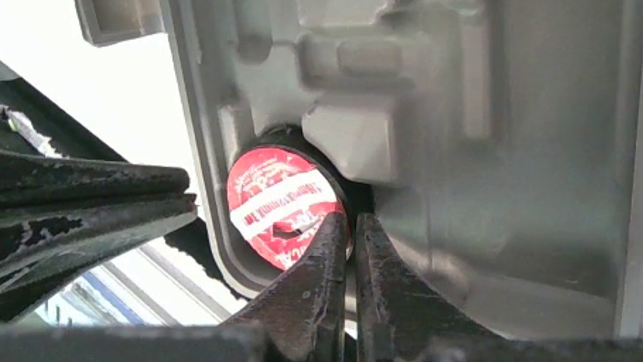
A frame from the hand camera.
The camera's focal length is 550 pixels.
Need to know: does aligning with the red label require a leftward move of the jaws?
yes
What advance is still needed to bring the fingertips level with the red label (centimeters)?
0.7 cm
